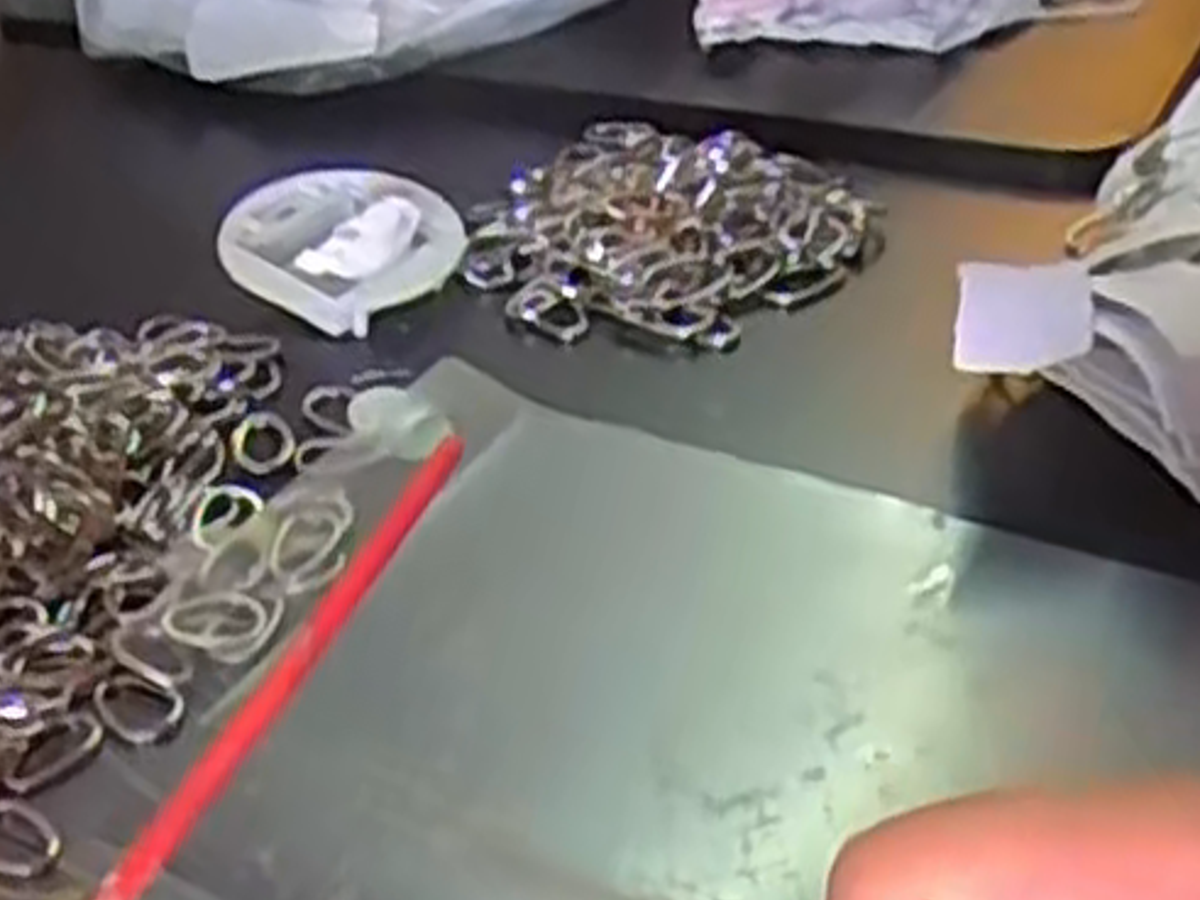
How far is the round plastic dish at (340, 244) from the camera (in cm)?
63.7
